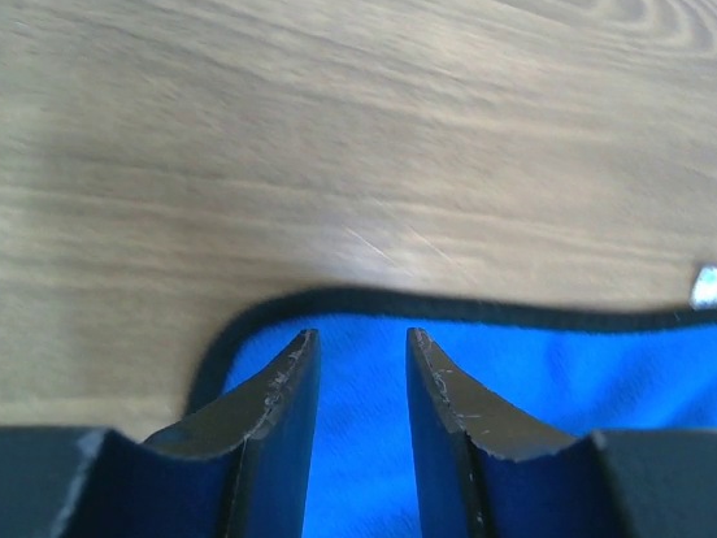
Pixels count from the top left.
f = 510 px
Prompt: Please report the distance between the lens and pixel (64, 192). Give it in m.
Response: About 0.135 meters

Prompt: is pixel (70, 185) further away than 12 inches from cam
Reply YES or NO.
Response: NO

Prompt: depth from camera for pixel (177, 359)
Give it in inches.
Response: About 5.9 inches

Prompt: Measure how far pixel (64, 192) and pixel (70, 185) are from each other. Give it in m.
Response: About 0.003 meters

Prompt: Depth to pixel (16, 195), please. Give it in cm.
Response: About 13.1 centimeters

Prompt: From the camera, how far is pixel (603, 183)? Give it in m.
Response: About 0.201 meters

